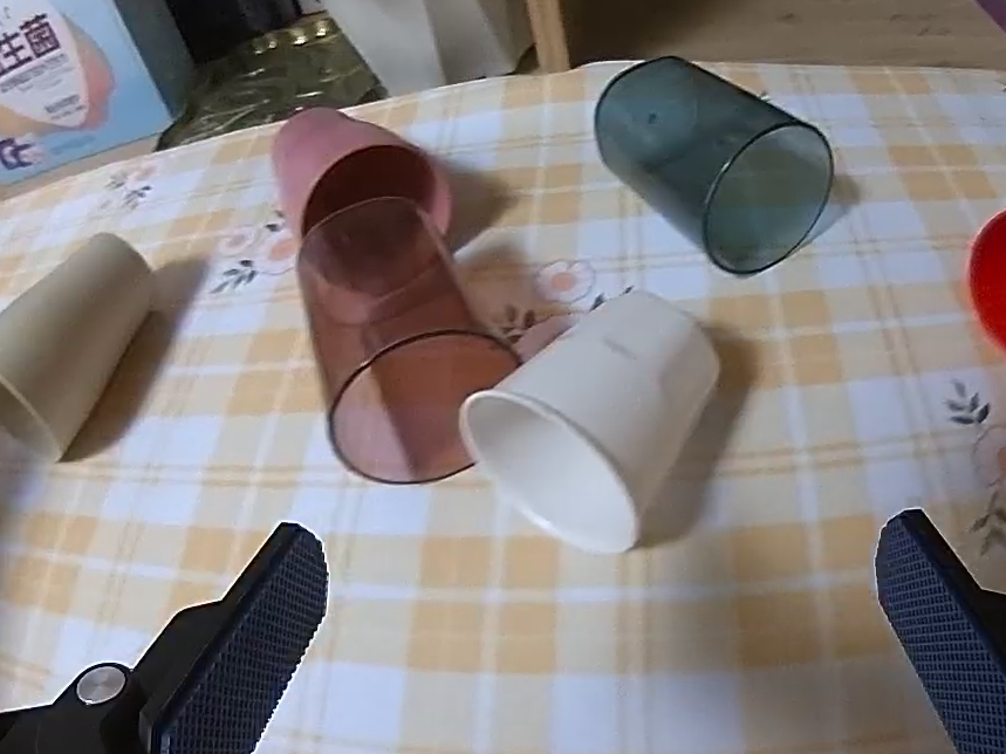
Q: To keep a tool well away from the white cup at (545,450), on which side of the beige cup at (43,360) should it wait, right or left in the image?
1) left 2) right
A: 1)
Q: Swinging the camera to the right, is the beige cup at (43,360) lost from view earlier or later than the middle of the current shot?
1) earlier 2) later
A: 1)
